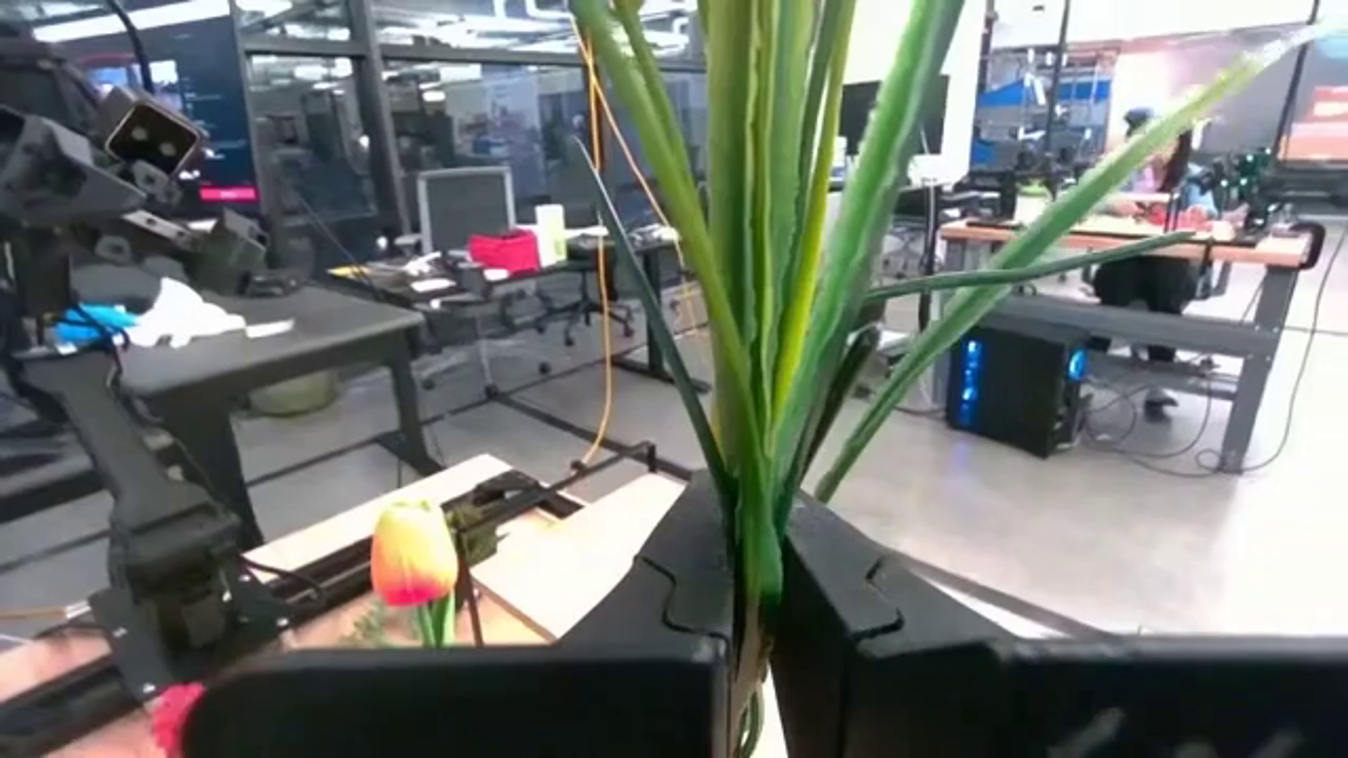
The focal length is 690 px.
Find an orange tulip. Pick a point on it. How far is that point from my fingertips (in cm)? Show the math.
Where the fingertips would meet: pixel (756, 493), depth: about 10.9 cm
Orange tulip: pixel (413, 561), depth: about 28.0 cm
Ahead = object depth - fingertip depth = 28.0 - 10.9 = 17.1 cm
Right of the fingertips: about -12.4 cm
Down from the fingertips: about 5.7 cm
Distance = sqrt(ahead^2 + right^2 + down^2) = sqrt(17.1^2 + (-12.4)^2 + 5.7^2) = 21.9 cm
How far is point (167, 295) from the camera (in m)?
1.144
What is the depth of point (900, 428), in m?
3.028
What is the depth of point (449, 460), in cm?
288.6
